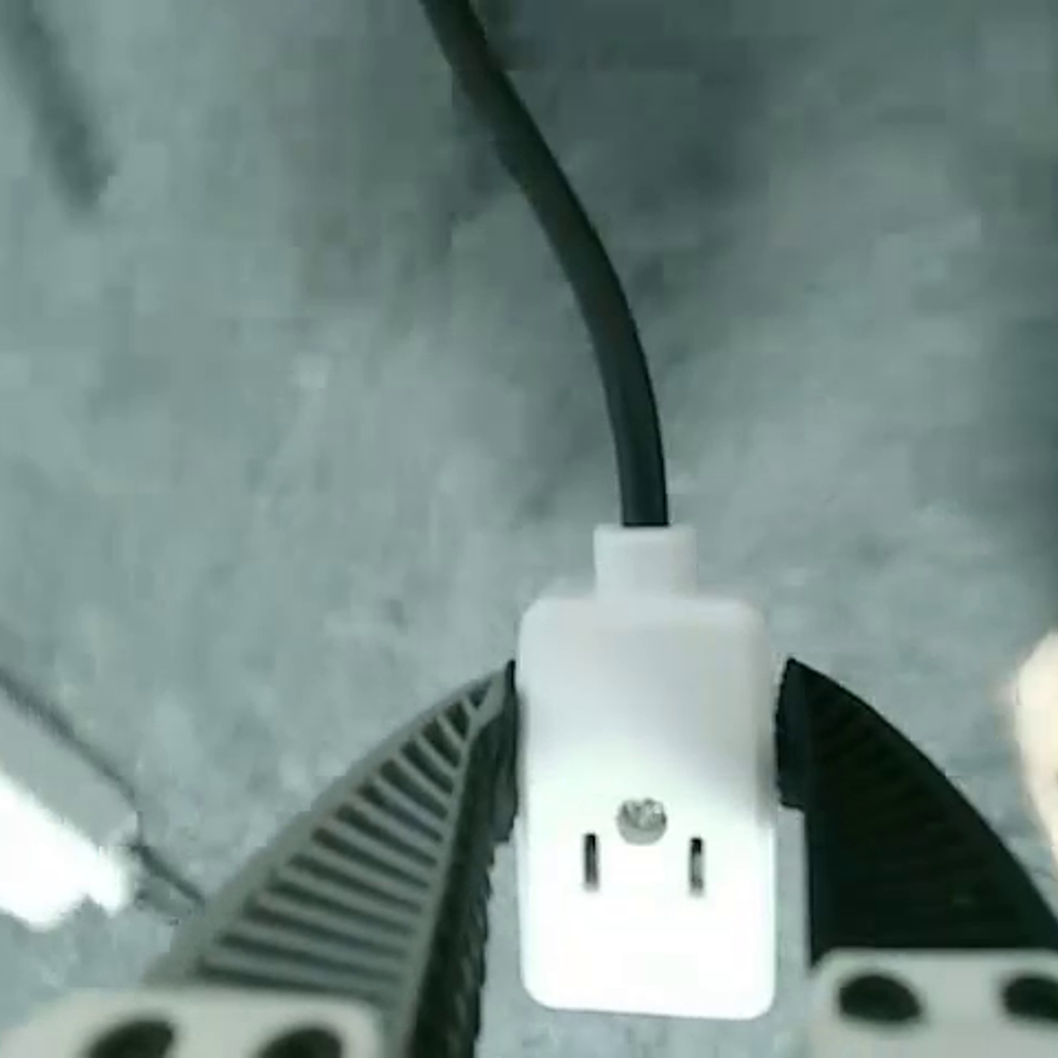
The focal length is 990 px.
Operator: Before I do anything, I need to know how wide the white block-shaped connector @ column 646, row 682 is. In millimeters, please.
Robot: I'd say 30 mm.
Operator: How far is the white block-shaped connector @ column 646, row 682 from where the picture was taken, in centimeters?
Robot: Close to 11.6 cm.
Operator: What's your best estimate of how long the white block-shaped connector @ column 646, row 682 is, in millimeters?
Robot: I'd say 59 mm.
